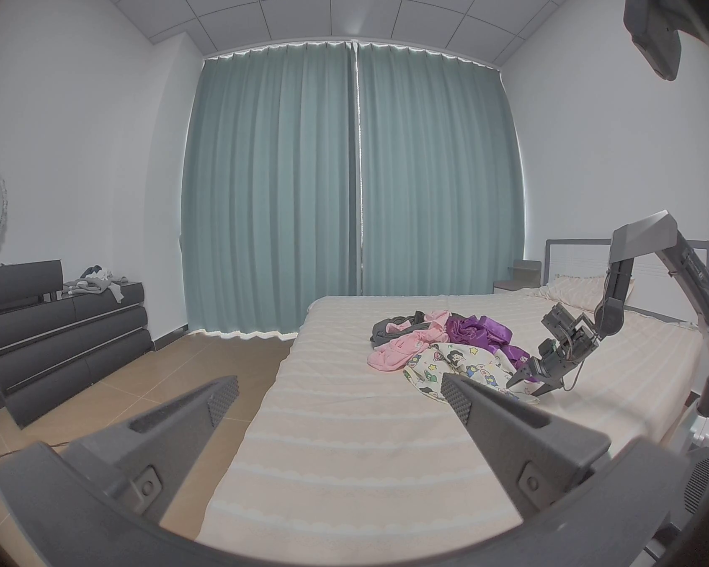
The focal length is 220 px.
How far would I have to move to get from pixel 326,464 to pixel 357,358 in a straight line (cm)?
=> 37.3 cm
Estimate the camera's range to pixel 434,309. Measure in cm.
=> 116.0 cm
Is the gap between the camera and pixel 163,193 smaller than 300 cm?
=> yes
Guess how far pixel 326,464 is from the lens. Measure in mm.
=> 281 mm
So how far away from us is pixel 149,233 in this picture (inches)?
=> 46.7 in
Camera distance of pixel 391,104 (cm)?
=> 154.8 cm
